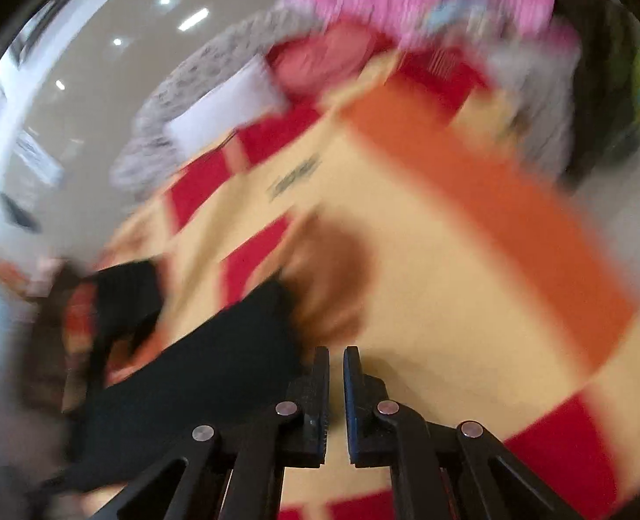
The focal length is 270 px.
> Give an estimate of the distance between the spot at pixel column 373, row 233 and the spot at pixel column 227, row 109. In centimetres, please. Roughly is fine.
80cm
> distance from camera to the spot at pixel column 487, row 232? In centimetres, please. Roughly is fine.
13cm
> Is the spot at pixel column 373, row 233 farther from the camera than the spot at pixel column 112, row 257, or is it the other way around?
the spot at pixel column 112, row 257
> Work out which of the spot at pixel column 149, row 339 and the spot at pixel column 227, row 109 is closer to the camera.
the spot at pixel column 149, row 339
